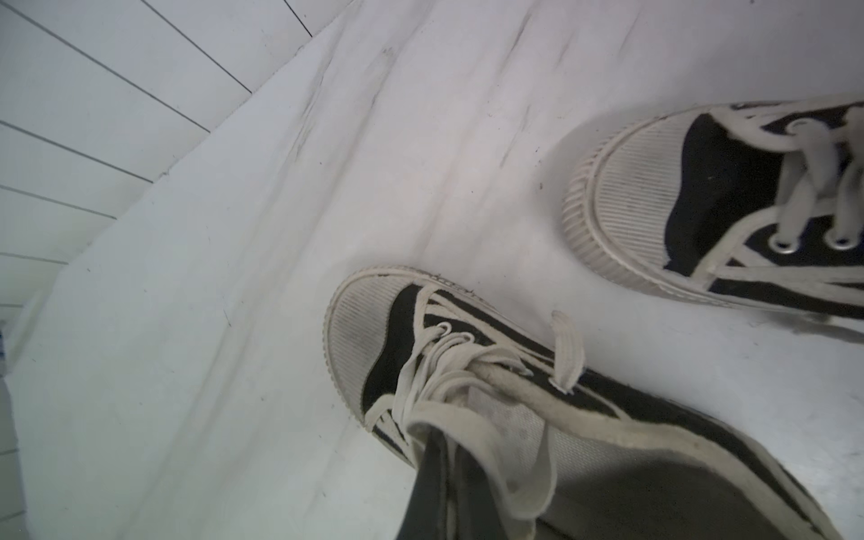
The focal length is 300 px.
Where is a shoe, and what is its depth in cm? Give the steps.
Location: (715, 203)
Edge pixels: (713, 106), (713, 303)
Apparent span = 303 - 106 = 197 px
Actual span ≈ 8.2 cm
Depth = focal length · actual span / apparent span = 300 · 8.2 / 197 = 12.5 cm
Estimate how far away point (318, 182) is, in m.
0.23
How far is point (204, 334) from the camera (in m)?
0.23
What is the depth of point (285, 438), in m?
0.20
